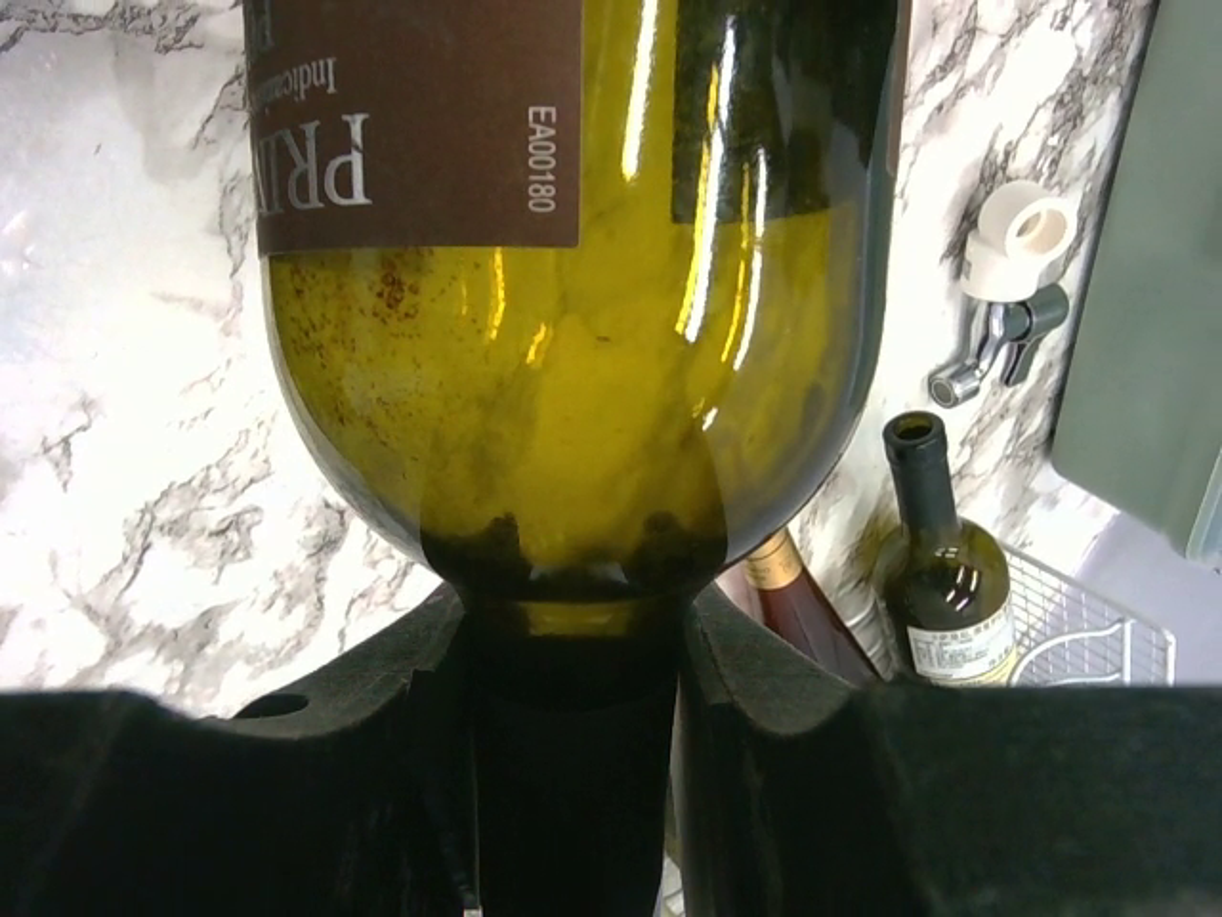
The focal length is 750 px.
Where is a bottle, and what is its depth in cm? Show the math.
Position in the image: (944, 572)
Edge pixels: (881, 555), (997, 544)
Apparent size = √((997 - 881)² + (555 - 544)²) = 117 px
Real size ≈ 6.4 cm
Depth = focal length · real size / apparent size = 750 · 6.4 / 117 = 41.0 cm
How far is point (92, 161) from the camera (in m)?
0.23
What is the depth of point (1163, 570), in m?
0.58
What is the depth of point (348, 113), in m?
0.08
